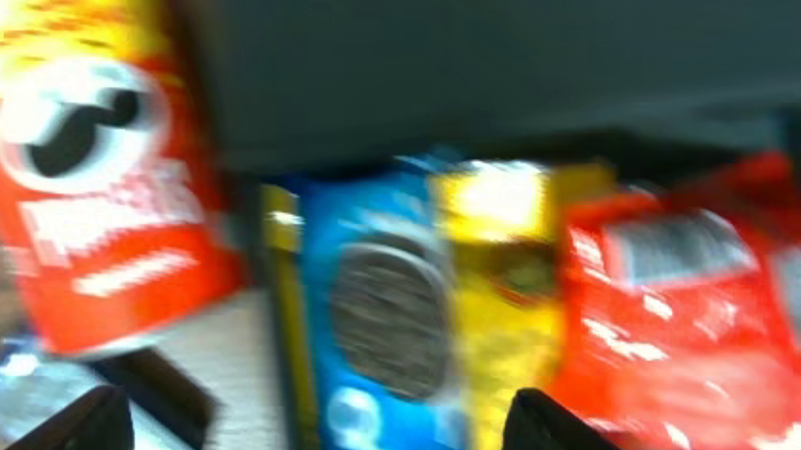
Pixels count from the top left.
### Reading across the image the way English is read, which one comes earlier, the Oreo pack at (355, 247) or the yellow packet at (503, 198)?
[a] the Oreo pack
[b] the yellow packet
a

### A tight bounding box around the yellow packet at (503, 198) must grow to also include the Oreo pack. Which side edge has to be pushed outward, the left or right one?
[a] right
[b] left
b

